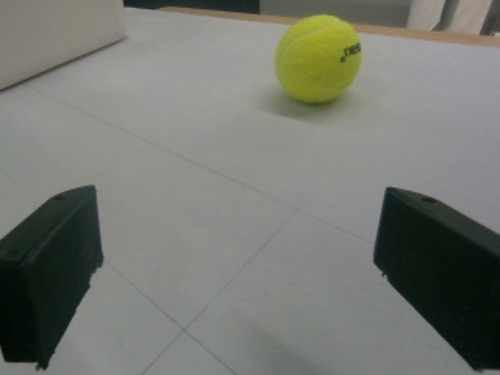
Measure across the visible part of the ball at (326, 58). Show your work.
Physical size ~ 6.2 cm
Opposite edges: (275, 58), (361, 58)
Size in the image = 361 - 275 = 86 px
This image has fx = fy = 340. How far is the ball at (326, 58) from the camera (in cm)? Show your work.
Distance from the camera = focal length * physical size / size in the image = 340 * 6.2 / 86 = 24.5 cm
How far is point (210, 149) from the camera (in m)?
0.253
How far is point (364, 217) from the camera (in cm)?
18.5
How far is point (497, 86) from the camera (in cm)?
27.5
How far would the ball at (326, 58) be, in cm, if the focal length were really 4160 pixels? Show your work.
Distance from the camera = focal length * physical size / size in the image = 4160 * 6.2 / 86 = 299.9 cm
